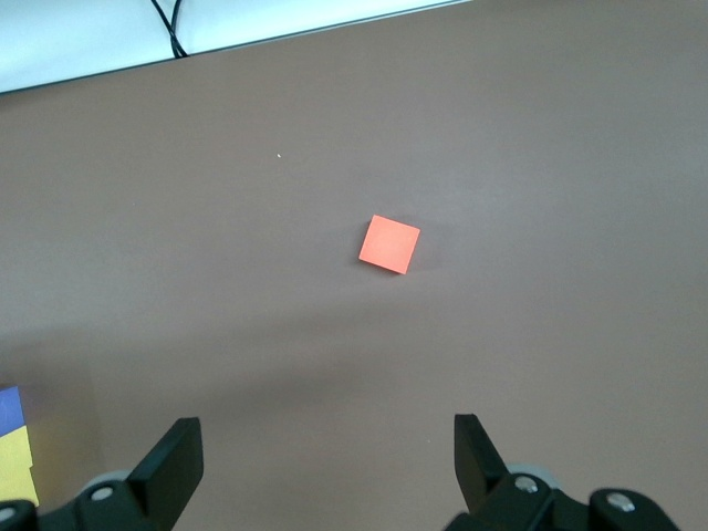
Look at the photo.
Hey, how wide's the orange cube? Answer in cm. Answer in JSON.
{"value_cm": 6.5}
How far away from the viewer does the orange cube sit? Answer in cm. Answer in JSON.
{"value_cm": 54.0}
